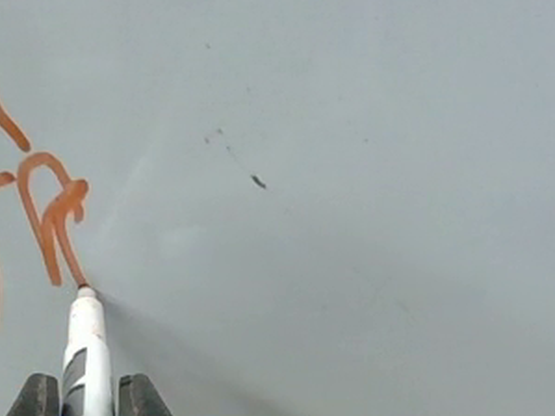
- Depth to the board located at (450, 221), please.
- The board located at (450, 221) sits about 185 millimetres away.
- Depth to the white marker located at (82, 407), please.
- The white marker located at (82, 407) sits about 130 millimetres away.
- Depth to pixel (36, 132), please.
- Pixel (36, 132) sits about 170 millimetres away.
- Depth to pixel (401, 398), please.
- Pixel (401, 398) sits about 208 millimetres away.
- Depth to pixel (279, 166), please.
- Pixel (279, 166) sits about 177 millimetres away.
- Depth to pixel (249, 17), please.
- Pixel (249, 17) sits about 161 millimetres away.
